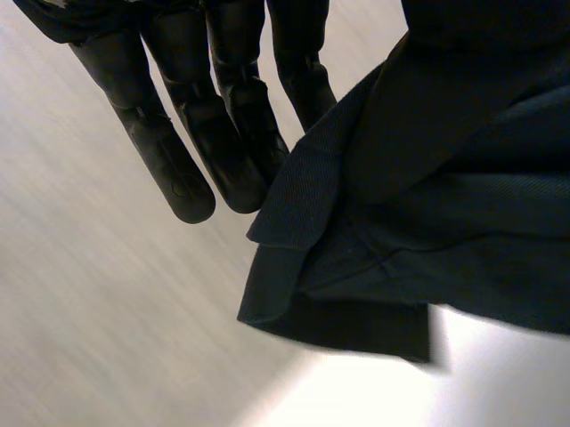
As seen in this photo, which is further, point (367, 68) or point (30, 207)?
point (367, 68)

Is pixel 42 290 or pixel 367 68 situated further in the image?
pixel 367 68

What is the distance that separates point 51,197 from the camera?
1.522ft

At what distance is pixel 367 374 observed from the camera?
433mm

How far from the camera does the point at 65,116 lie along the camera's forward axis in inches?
19.12

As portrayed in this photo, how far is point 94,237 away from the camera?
18.75 inches

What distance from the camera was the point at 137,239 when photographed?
0.50 metres

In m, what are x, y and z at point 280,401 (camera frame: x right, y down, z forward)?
(-0.008, 0.266, 0.499)

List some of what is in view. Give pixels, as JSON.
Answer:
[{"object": "cloth", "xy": [427, 196]}]

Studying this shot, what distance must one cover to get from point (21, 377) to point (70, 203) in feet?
0.73

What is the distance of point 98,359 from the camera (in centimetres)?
45.5

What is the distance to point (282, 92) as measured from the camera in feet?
2.05

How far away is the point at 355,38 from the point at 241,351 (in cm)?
63.3

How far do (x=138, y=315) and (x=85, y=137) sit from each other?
0.26 m

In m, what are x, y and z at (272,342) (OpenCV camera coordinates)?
(-0.022, 0.197, 0.547)

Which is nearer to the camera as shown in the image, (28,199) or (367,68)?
(28,199)

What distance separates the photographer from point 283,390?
522mm

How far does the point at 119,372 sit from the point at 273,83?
0.51 m
